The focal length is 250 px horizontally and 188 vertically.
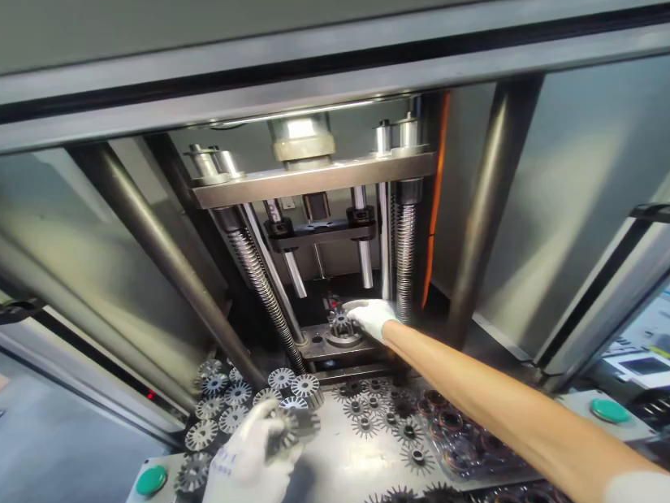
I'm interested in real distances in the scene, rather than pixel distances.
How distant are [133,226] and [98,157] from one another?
0.271 feet

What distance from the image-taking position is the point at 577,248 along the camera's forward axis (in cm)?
42.8

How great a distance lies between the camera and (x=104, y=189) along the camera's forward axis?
22.2 centimetres

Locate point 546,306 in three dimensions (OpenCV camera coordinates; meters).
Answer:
(0.397, 0.141, 0.509)

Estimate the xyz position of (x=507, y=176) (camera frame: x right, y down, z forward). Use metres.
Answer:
(0.176, -0.101, 0.290)

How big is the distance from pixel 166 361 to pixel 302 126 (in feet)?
2.086

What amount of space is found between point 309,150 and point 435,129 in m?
0.229

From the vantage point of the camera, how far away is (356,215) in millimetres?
365

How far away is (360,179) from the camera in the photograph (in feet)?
0.932

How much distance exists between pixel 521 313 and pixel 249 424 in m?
0.584

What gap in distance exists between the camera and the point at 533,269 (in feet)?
1.678

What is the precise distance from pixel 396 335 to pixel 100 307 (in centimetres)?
47.3

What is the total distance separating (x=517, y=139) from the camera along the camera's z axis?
0.265 m

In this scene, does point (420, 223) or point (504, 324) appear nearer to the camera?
point (420, 223)

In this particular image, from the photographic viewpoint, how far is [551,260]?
47.1 centimetres

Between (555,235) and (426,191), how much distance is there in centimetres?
22.9

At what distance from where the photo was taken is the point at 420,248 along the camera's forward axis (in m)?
0.531

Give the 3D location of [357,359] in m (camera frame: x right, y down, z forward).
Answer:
(0.049, 0.320, 0.549)

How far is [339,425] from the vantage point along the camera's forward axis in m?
0.447
